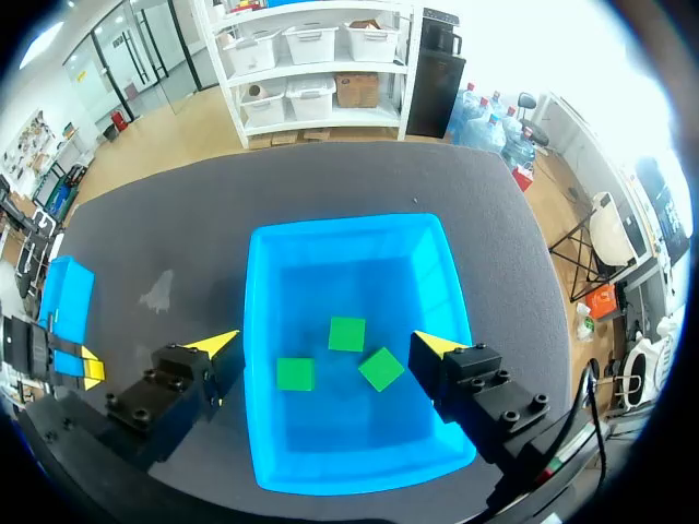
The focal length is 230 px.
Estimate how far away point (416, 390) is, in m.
0.190
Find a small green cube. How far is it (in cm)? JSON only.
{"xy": [345, 330], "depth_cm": 19.0}
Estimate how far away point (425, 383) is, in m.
0.086
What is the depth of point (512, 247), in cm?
25.4
